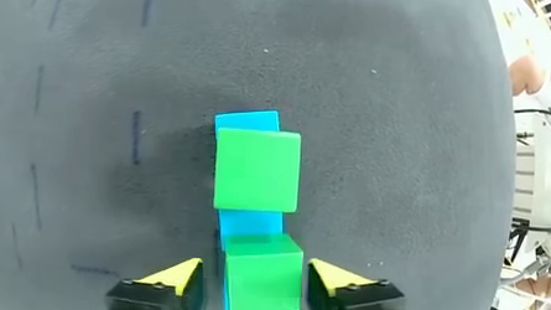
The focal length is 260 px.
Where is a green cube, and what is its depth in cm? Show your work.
Pixel: (258, 164)
Edges: (215, 168), (298, 172)
Size in the image = √((298 − 215)² + (172 − 168)²) = 83 px
Real size ≈ 3.0 cm
Depth = focal length × real size / size in the image = 260 × 3.0 / 83 = 9.4 cm
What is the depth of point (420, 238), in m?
0.170
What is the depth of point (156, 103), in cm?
14.6
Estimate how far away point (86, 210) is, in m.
0.141
